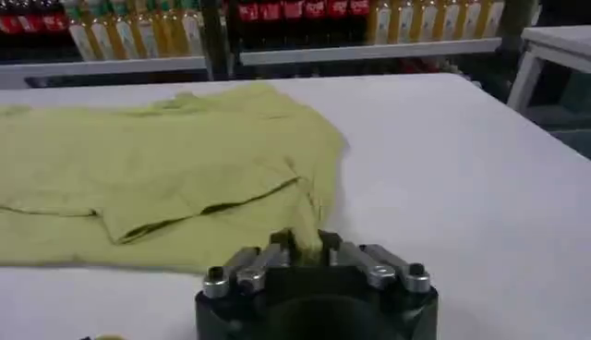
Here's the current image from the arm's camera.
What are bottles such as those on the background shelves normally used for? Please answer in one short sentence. They are normally used for holding liquids.
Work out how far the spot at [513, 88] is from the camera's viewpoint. 0.957 m
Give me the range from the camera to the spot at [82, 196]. 0.288 m
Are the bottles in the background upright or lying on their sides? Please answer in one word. Upright
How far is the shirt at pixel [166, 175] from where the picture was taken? 0.310 m
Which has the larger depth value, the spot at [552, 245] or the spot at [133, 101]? The spot at [133, 101]
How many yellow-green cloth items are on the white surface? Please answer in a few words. One cloth item
